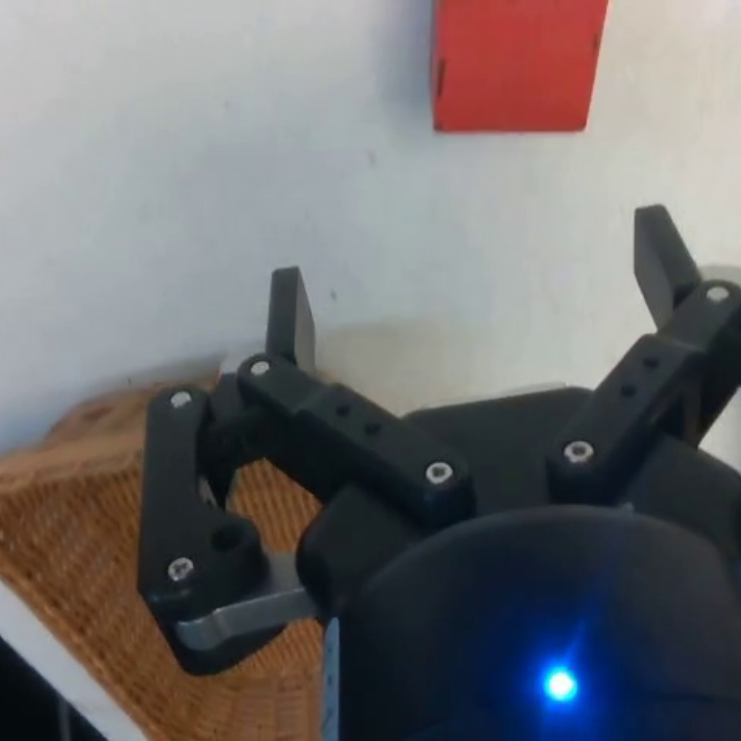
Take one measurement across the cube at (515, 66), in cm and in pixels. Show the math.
Real size ≈ 4.9 cm
Opposite edges: (434, 66), (596, 66)
Apparent size = 596 - 434 = 162 px
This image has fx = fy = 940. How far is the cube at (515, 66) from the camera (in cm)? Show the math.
Depth = focal length × real size / apparent size = 940 × 4.9 / 162 = 28.4 cm
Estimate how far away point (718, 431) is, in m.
0.468
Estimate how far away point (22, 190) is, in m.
0.382
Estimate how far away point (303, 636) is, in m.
0.583
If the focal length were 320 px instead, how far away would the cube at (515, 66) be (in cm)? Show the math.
Depth = focal length × real size / apparent size = 320 × 4.9 / 162 = 9.7 cm
